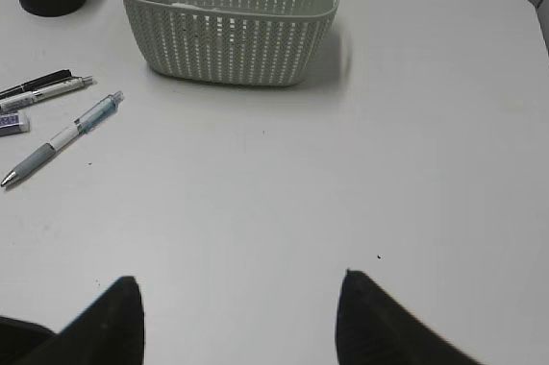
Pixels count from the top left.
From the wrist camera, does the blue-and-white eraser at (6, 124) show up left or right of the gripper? Confirmed: left.
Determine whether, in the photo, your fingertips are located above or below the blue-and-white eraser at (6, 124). In the photo, the fingertips are below the blue-and-white eraser at (6, 124).
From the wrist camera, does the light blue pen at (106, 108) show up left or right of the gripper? Confirmed: left.
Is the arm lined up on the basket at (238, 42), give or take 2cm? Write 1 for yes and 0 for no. 0
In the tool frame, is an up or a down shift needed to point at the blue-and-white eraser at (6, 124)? Shift down.
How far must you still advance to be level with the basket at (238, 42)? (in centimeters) 36.5cm.
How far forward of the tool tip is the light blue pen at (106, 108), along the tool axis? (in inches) The light blue pen at (106, 108): 14.4in.
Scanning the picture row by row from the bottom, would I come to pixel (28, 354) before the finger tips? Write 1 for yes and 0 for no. 1.
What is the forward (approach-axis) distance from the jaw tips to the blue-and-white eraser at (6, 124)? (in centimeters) That'd be 33.6cm.
